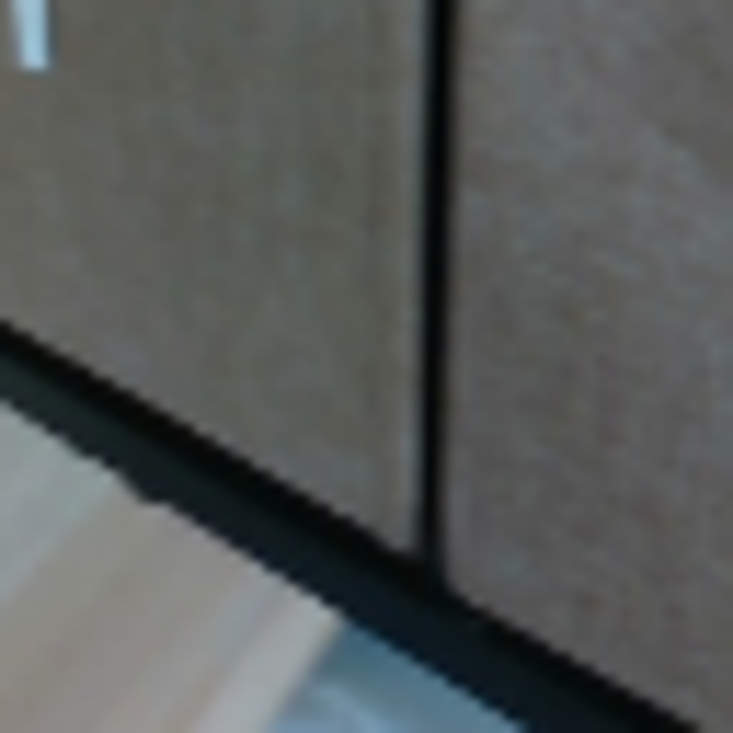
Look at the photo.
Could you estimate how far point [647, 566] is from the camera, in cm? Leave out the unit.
36.6
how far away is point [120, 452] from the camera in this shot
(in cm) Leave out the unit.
44.4
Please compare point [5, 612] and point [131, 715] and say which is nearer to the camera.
point [5, 612]
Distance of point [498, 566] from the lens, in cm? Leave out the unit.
39.0
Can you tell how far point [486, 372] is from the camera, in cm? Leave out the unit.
37.1
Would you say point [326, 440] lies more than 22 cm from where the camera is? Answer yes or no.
yes
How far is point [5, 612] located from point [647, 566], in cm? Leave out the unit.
30.9
